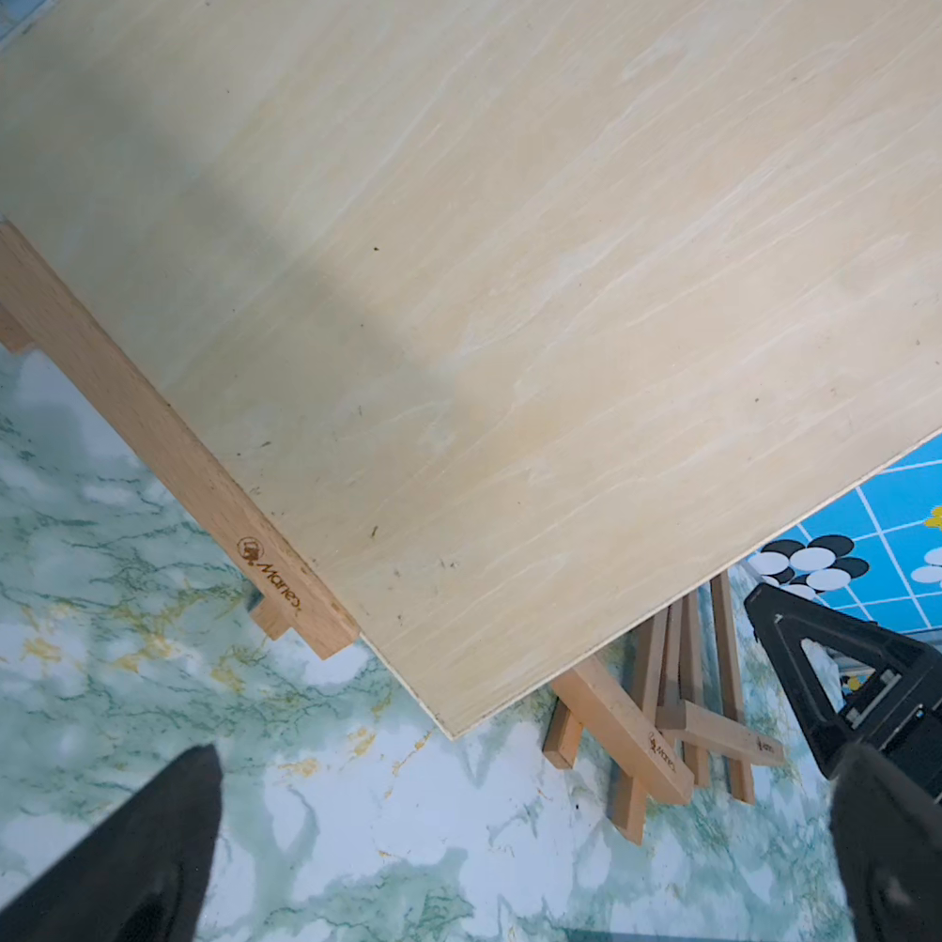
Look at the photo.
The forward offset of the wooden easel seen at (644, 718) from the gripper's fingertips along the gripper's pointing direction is 25 cm.
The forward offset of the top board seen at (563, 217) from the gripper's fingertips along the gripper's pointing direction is 17 cm.
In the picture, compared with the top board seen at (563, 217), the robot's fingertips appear lower.
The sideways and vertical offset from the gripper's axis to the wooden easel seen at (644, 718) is 9 cm right and 29 cm down.
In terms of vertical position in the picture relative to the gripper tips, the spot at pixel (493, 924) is further down.
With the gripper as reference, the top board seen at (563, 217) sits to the right.
